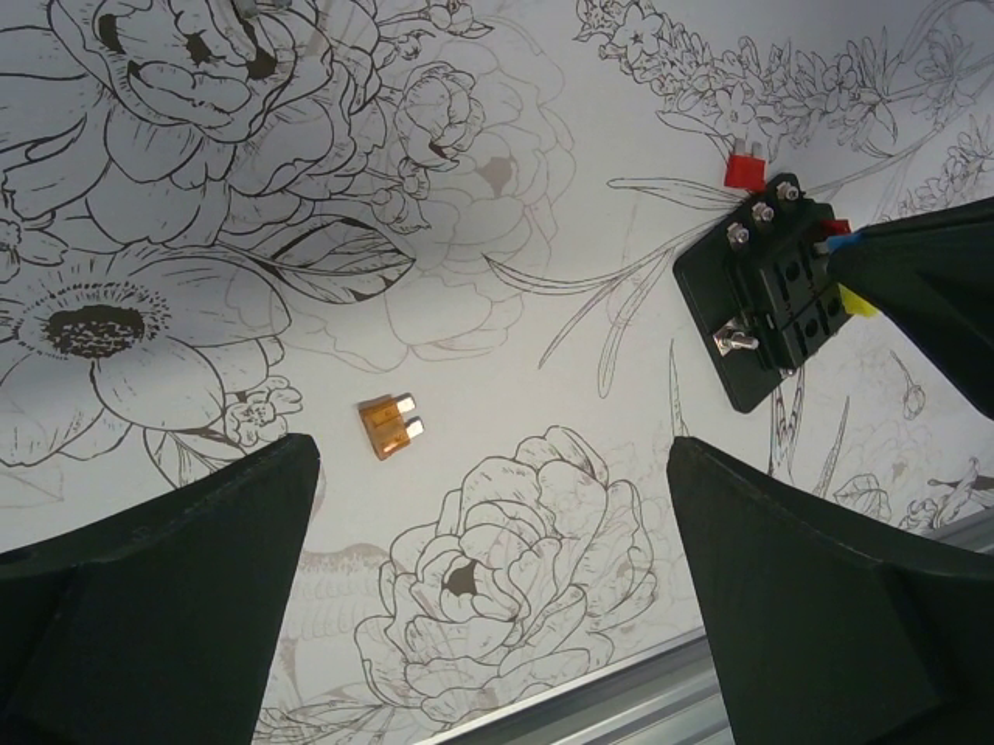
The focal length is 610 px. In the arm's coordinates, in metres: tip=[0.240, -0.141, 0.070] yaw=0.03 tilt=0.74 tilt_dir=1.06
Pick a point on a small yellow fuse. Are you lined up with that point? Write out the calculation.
Small yellow fuse: at (389, 430)
Spot straight below the gripper: (396, 381)
Gap right in the image ≈ -0.004 m
Gap up in the image ≈ -0.017 m
Image right, in the arm's axes = (cos(yaw), sin(yaw)) = (cos(0.03), sin(0.03)) = (1.000, 0.030)
Image up, in the arm's axes = (-sin(yaw), cos(yaw)) = (-0.030, 1.000)
Move = gap right × image right + gap up × image up = -0.004 × (1.000, 0.030) + (-0.017) × (-0.030, 1.000) = (-0.003, -0.017) m
Goal = tip + move = (0.240, -0.141) + (-0.003, -0.017) = (0.237, -0.158) m
Length of the move = √((-0.003)² + (-0.017)²) = 0.017 m
Lined up (within 0.02 m)? 0.017 < 0.02, so yes
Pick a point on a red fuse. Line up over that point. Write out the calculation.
Red fuse: at (747, 169)
Spot straight below the gripper: (396, 381)
Gap right in the image ≈ 0.150 m
Gap up in the image ≈ 0.074 m
Image right, in the arm's axes = (cos(yaw), sin(yaw)) = (cos(0.03), sin(0.03)) = (1.000, 0.030)
Image up, in the arm's axes = (-sin(yaw), cos(yaw)) = (-0.030, 1.000)
Move = gap right × image right + gap up × image up = 0.150 × (1.000, 0.030) + 0.074 × (-0.030, 1.000) = (0.148, 0.079) m
Goal = tip + move = (0.240, -0.141) + (0.148, 0.079) = (0.388, -0.062) m
Length of the move = √(0.148² + 0.079²) = 0.168 m
Lined up to begin with (within 0.02 m)? 0.168 ≥ 0.02, so no
